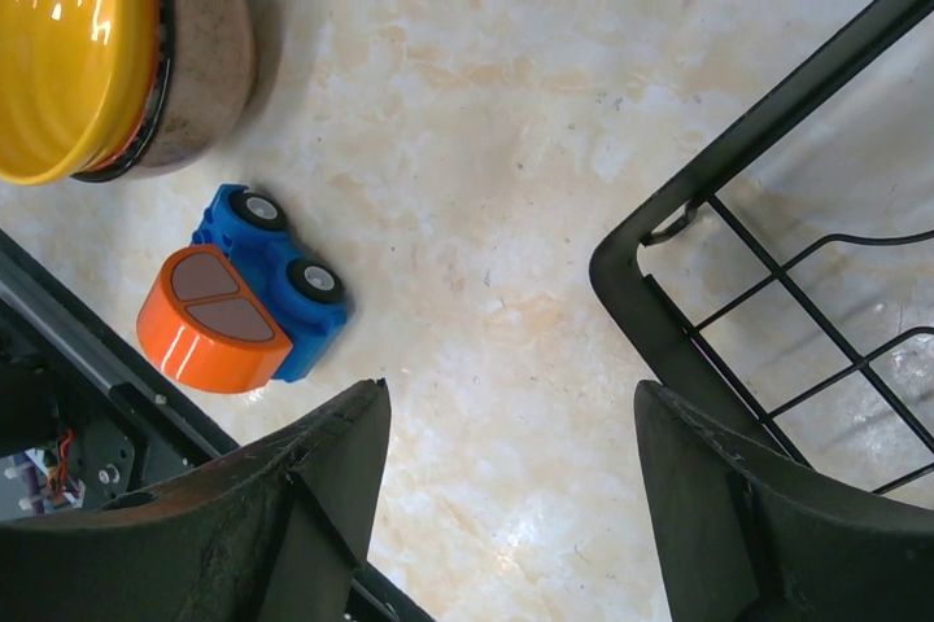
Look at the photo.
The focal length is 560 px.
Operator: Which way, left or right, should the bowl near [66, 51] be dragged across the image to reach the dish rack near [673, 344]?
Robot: Right
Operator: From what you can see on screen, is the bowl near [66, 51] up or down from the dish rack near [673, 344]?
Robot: Up
